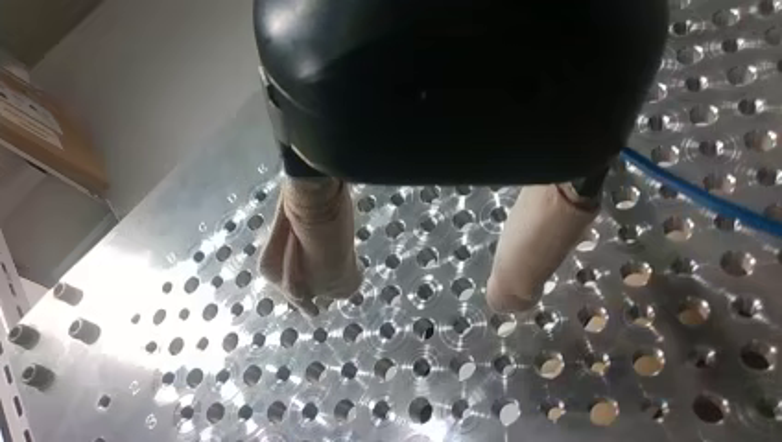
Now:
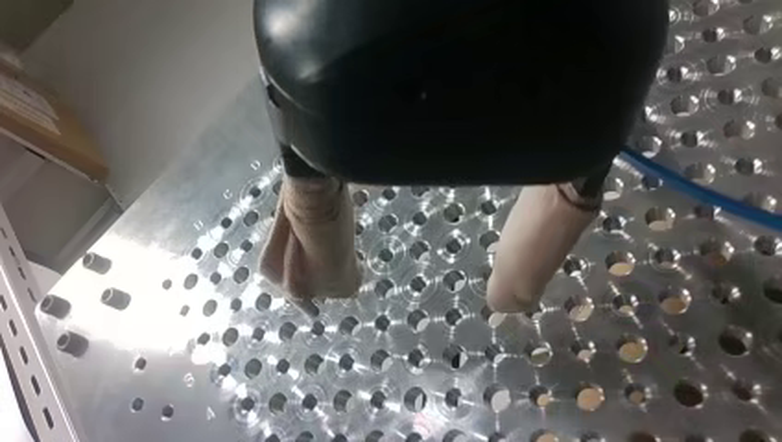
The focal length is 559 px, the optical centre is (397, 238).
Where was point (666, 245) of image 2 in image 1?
[684, 256]
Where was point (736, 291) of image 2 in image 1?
[758, 304]
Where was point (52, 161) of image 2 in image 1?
[54, 174]
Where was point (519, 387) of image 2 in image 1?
[529, 400]
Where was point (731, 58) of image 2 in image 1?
[752, 68]
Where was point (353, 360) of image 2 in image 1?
[356, 368]
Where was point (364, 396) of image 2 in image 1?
[367, 406]
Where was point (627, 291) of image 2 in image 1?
[643, 302]
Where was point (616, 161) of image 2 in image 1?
[631, 168]
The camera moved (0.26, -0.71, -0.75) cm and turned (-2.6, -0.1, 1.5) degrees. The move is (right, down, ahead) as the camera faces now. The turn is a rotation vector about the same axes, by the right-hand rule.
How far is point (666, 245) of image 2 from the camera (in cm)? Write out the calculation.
In image 1: (684, 256)
Lens distortion: small
Without the rotation = (684, 256) rotated by (2.6, 0.1, -1.5) degrees = (685, 223)
Parallax in y = 223 - 245 = -22 px
Pixels from centre = 223 - 238 = -15 px
Depth = (focal length * move down - pixels from centre * move ahead) / parallax = (559 * (-0.71) - (-15) * (-0.75)) / (-22) = (-396.89 - 11.25) / (-22) = -408.14 / (-22) = 18.6 cm
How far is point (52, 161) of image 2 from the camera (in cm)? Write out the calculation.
In image 1: (54, 174)
Lens distortion: small
Without the rotation = (54, 174) rotated by (2.6, 0.1, -1.5) degrees = (51, 157)
Parallax in y = 157 - 161 = -4 px, too small to triangulate
Depth ≈ 128.5 cm
